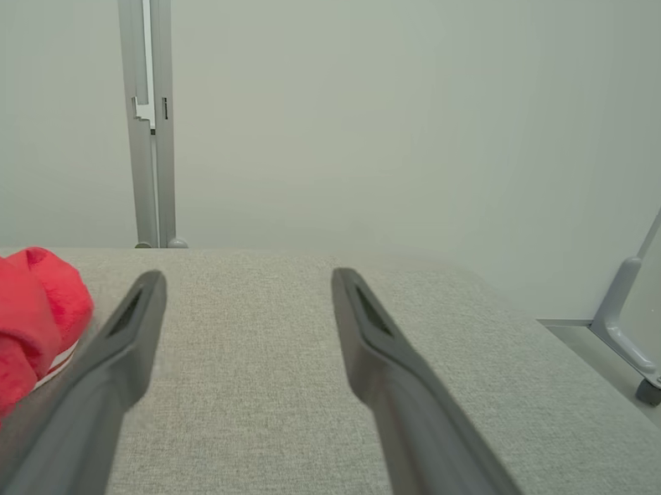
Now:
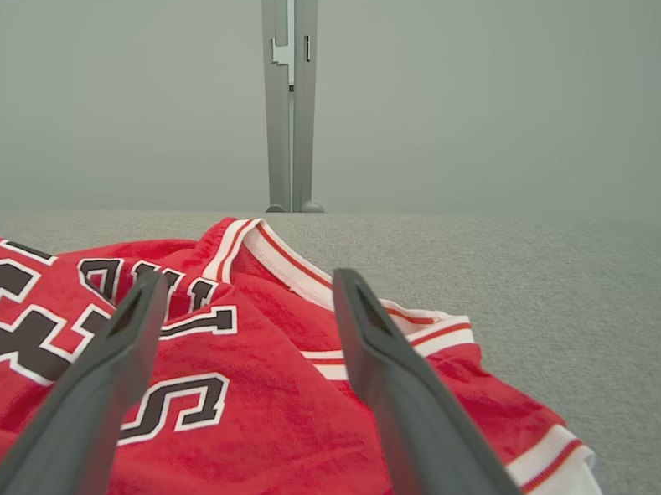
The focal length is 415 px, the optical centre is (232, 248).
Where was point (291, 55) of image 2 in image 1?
[151, 113]
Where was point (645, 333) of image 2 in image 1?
hidden
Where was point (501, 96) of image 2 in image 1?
[319, 155]
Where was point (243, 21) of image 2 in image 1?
[107, 81]
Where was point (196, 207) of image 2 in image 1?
[66, 245]
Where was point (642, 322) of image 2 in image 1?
hidden
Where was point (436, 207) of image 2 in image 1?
[279, 243]
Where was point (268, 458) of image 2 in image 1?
hidden
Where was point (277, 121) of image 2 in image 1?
[141, 168]
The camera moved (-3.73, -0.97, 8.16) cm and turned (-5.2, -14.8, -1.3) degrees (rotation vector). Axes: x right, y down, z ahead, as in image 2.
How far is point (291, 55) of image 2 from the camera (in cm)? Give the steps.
In image 1: (151, 113)
Lens distortion: small
With the camera's turn undone = (151, 113) rotated by (5.2, 14.8, 1.3) degrees = (262, 72)
Disparity in x = 262 - 291 = -29 px
Pixels from centre = 262 - 232 = 30 px
Depth = (focal length × move right - pixels from centre × move ahead) / disparity = (415 × (-3.73) - 30 × 8.16) / (-29) = (-1547.95 - 244.8) / (-29) = -1792.75 / (-29) = 61.8 cm
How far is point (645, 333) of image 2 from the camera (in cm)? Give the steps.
In image 1: hidden, so can't triangulate
Estimated depth ≈ 24.4 cm
